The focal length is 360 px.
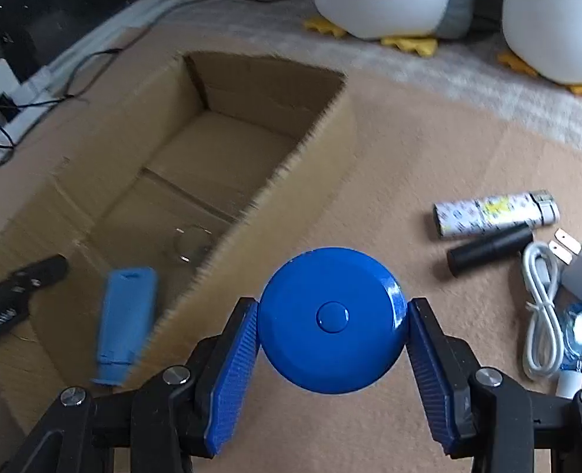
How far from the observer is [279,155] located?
25.6 centimetres

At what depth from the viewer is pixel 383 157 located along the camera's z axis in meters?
0.243

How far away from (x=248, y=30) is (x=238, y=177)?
0.844ft

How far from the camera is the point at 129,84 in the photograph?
391 millimetres

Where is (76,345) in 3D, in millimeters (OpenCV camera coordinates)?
(-149, 76, 212)

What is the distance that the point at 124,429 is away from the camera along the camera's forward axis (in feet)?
0.220

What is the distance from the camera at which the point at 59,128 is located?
0.384m

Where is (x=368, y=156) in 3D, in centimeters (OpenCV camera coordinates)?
(5.4, -5.6, 24.6)

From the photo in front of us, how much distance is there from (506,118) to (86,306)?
0.349 metres

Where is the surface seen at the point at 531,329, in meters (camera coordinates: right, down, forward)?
(0.122, 0.051, 0.153)

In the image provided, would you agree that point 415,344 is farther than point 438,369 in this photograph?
Yes

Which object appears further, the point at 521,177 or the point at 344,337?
the point at 521,177

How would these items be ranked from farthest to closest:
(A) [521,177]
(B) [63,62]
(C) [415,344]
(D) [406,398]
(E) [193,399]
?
(B) [63,62]
(A) [521,177]
(D) [406,398]
(C) [415,344]
(E) [193,399]

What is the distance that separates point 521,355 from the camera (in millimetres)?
156

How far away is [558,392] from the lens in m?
0.132

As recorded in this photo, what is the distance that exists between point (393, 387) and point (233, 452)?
0.297ft

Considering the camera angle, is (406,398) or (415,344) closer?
(415,344)

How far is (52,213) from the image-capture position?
0.768 ft

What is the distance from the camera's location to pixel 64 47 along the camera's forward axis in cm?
47.8

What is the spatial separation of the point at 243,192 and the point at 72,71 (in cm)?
46.1

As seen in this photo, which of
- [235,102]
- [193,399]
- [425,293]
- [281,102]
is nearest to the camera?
[193,399]

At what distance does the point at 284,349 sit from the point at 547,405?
0.253 feet

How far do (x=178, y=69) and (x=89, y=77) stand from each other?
0.925ft
